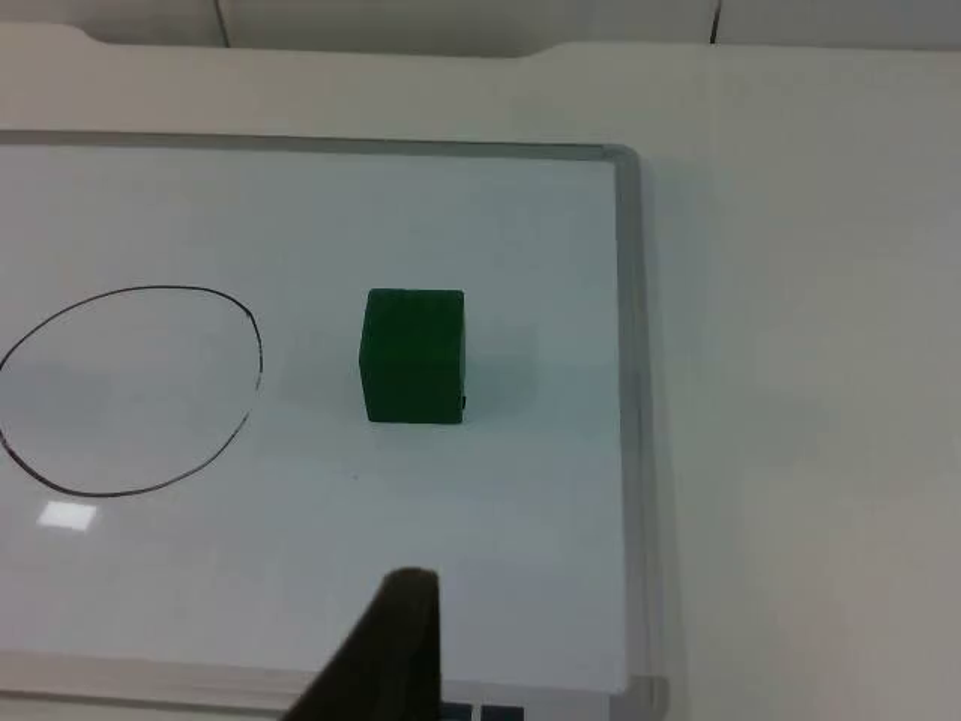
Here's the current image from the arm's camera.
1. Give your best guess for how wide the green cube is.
Approximately 4.9 cm.
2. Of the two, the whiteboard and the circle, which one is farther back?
The circle.
